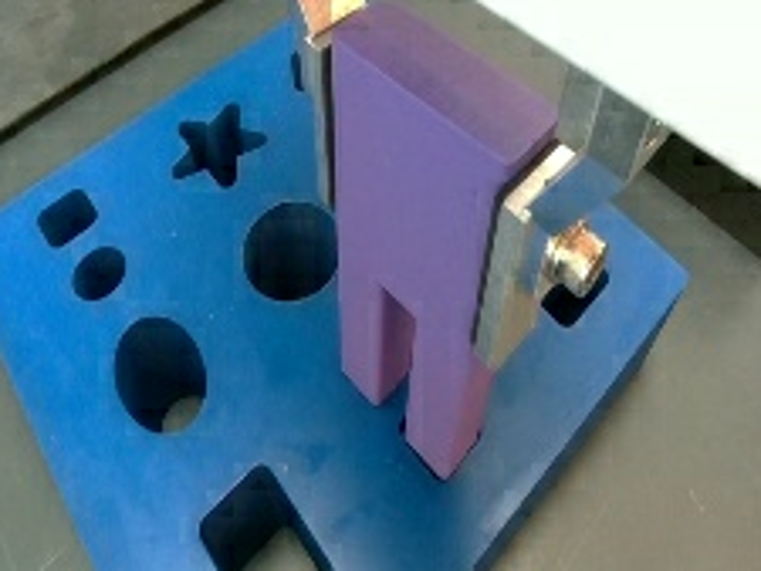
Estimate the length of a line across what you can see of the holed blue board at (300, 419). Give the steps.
Actual span ~ 23.8 cm
Edge pixels: (14, 204), (487, 559)
Apparent span = sqrt((487 - 14)**2 + (559 - 204)**2) = 591 px
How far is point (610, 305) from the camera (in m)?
0.216
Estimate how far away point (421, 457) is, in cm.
19.0
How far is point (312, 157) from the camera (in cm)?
25.3
